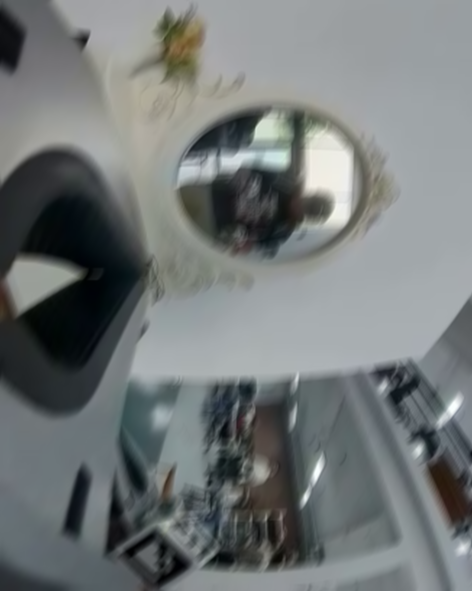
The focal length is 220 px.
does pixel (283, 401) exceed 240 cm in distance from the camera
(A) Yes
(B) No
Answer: A
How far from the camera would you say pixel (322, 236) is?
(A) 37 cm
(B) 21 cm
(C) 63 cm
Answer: C
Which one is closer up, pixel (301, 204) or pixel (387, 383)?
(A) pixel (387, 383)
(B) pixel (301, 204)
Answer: B
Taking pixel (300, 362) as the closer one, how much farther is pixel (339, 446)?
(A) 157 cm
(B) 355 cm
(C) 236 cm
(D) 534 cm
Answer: C
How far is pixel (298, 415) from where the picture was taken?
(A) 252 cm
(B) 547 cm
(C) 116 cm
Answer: B
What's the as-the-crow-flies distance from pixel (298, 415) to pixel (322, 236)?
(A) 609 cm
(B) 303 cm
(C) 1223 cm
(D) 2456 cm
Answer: A
